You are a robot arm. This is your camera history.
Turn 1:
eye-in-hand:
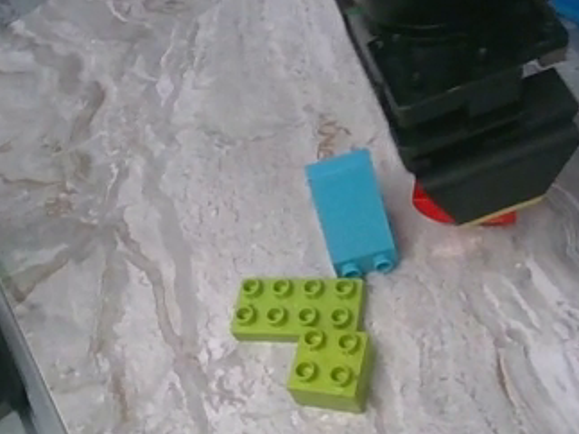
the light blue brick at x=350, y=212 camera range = 13.2 in
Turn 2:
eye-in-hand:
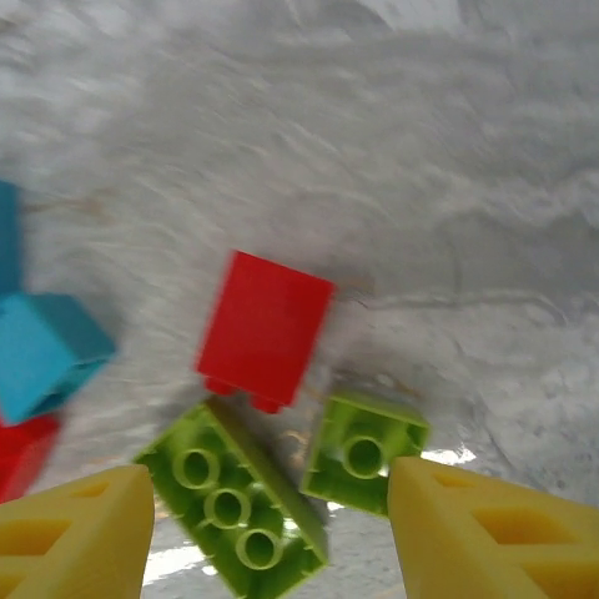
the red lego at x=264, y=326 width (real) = 1.3 in
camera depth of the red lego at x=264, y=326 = 5.6 in
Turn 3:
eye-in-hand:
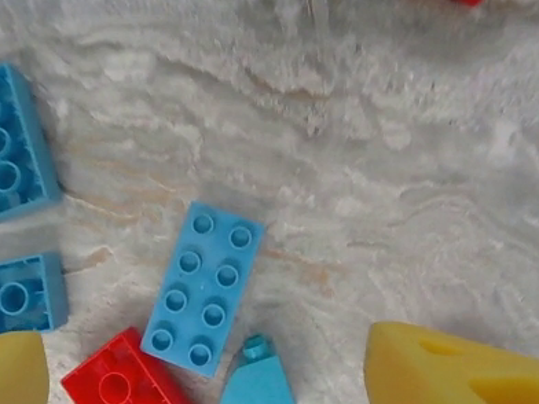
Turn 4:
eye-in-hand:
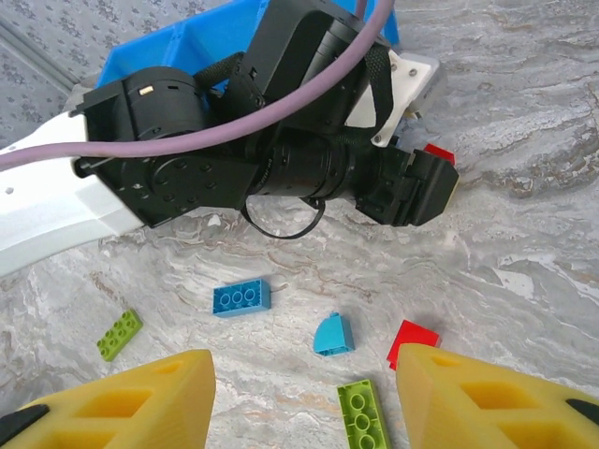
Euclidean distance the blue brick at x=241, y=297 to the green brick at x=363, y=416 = 6.9 in
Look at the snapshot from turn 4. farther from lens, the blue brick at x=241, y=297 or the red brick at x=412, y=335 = the blue brick
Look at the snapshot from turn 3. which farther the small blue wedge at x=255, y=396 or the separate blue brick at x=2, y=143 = the separate blue brick
